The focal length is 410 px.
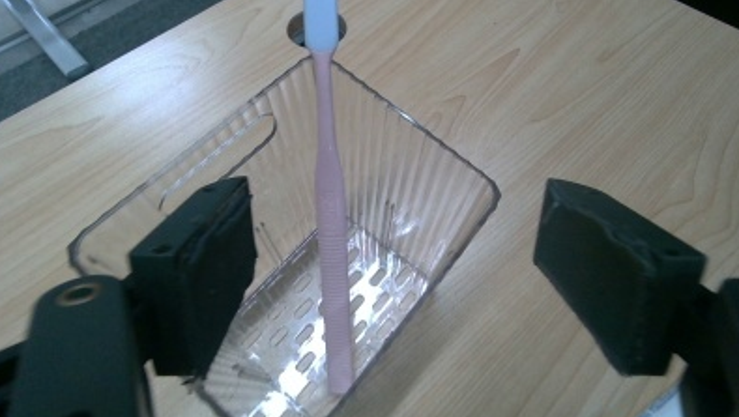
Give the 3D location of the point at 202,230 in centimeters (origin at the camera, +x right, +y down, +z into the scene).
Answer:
(-3.3, 0.4, 8.1)

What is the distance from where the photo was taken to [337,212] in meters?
0.166

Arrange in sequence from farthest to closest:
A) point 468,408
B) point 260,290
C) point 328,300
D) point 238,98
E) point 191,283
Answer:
1. point 238,98
2. point 260,290
3. point 468,408
4. point 328,300
5. point 191,283

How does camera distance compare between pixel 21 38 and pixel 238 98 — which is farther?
pixel 21 38

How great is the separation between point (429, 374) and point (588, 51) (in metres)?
0.280

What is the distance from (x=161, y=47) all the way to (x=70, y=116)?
0.086 metres

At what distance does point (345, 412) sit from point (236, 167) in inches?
5.11

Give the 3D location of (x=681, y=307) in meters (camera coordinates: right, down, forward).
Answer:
(0.056, 0.018, 0.072)

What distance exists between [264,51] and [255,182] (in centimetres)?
19.0

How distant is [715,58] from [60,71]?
4.618 ft

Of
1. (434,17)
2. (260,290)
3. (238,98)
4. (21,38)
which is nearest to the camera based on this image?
(260,290)

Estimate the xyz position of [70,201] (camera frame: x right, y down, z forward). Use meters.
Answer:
(-0.190, -0.005, 0.256)

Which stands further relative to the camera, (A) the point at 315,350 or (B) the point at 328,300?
(A) the point at 315,350

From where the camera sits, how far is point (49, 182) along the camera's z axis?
262 millimetres

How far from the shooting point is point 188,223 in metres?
0.081

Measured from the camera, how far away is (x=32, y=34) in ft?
3.777

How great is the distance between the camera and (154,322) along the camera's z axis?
2.91 inches

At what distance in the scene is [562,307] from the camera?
0.227 m

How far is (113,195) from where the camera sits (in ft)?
0.849

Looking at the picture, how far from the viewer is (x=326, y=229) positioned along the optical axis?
0.167 metres

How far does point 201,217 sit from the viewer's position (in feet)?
0.273

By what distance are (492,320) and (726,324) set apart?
0.167 meters

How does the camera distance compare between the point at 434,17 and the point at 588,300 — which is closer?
the point at 588,300
